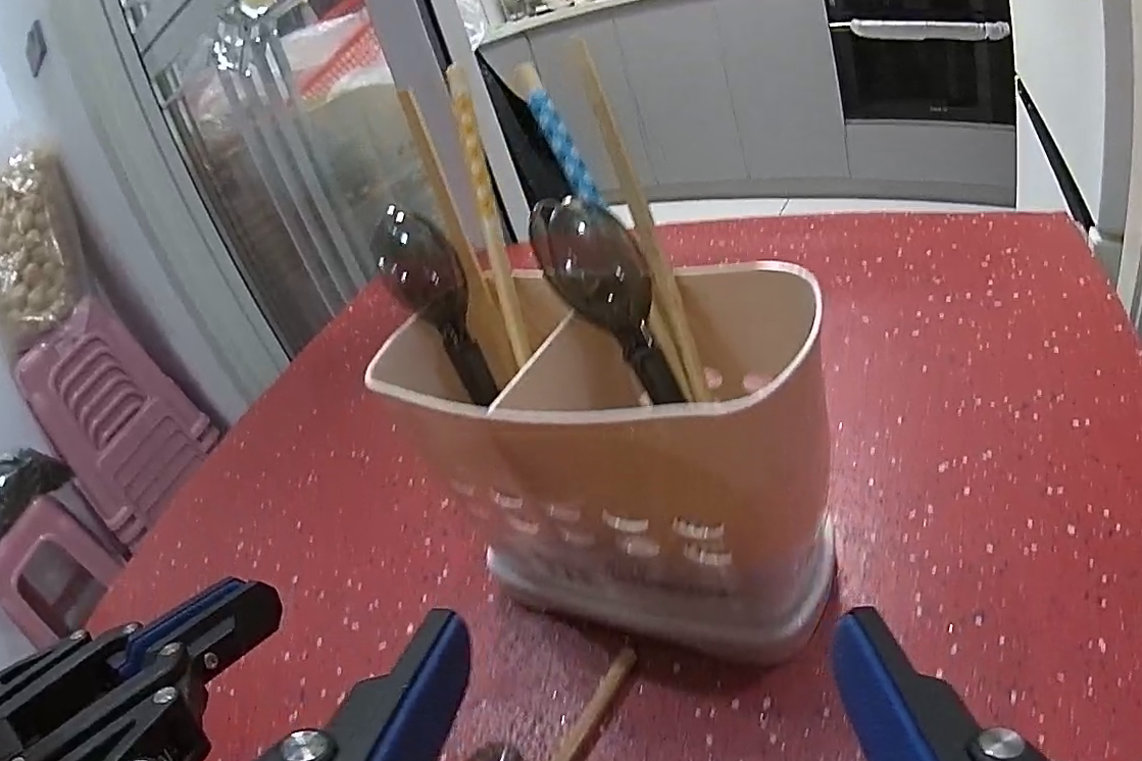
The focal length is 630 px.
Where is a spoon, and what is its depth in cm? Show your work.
Location: (590, 257)
Opposite edges: (589, 322), (648, 269)
Span in pixels = √((648 - 589)² + (322 - 269)²) = 79 px
Actual span ≈ 2.8 cm
Distance = focal length · actual span / span in pixels = 630 · 2.8 / 79 = 22.3 cm
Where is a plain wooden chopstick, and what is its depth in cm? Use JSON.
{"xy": [617, 671], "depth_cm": 24.9}
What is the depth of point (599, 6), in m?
1.677
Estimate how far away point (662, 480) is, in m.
0.181
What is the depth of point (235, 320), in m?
1.037
